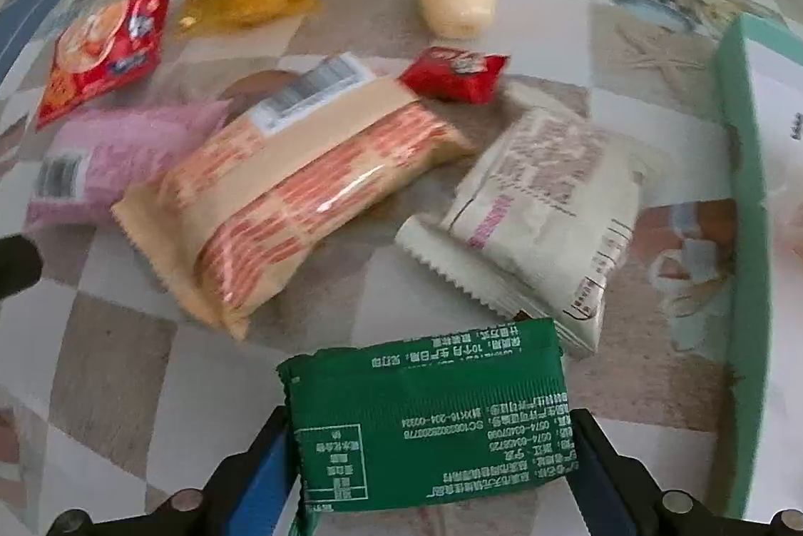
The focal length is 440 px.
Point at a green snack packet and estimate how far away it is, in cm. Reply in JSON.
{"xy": [445, 418], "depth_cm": 9.9}
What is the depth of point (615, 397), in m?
0.12
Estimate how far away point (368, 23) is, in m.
0.17
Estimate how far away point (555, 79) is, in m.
0.15
